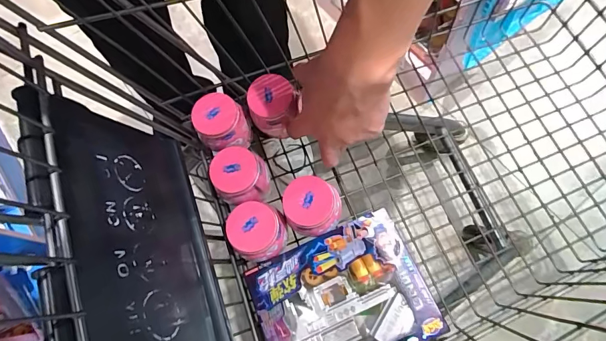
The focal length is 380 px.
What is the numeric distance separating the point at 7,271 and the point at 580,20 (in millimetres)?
1008

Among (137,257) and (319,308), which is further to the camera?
(319,308)

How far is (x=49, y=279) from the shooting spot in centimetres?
21.9

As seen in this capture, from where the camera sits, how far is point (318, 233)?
0.42 meters

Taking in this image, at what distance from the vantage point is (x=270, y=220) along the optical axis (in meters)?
0.41

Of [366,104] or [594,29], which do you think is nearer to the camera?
[366,104]

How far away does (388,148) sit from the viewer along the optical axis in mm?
909

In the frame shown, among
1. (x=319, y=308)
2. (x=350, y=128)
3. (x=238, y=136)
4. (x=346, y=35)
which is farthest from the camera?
(x=238, y=136)

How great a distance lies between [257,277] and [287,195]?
9.7cm

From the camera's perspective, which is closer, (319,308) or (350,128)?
(350,128)

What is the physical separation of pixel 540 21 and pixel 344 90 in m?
0.37

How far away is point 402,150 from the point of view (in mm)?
931

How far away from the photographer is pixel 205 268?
339mm

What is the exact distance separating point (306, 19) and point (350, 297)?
2.878ft

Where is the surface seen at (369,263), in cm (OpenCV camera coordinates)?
(7.2, 10.0, 41.2)

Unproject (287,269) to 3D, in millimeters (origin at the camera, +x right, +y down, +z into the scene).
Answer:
(-16, 108, 420)

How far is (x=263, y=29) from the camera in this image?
2.462 feet

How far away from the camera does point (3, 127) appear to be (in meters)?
1.02

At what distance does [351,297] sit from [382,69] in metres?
0.25

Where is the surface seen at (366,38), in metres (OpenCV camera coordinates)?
(0.044, -0.092, 0.266)

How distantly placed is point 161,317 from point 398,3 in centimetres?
26.8

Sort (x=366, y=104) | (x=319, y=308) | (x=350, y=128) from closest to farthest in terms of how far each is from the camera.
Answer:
1. (x=366, y=104)
2. (x=350, y=128)
3. (x=319, y=308)

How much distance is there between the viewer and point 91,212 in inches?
10.31
